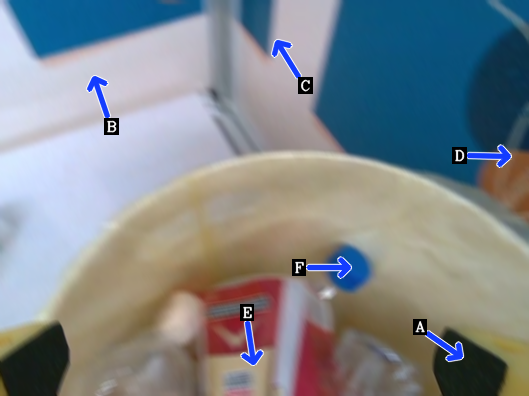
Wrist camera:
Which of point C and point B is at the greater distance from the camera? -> Point B.
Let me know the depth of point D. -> 0.260 m.
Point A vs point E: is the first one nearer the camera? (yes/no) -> Yes.
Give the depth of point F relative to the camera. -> 0.270 m.
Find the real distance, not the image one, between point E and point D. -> 0.216 m.
